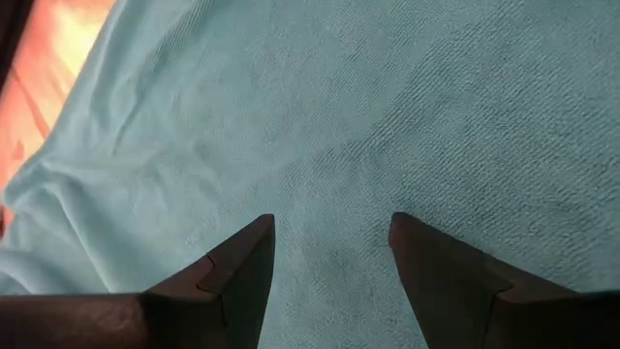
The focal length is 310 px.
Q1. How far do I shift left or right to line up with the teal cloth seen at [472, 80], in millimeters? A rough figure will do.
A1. Right: 43 mm.

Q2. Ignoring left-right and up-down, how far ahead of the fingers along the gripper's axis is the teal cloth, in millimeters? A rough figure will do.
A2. Roughly 12 mm.

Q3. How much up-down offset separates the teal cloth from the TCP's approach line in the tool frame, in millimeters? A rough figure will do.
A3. Up: 49 mm.

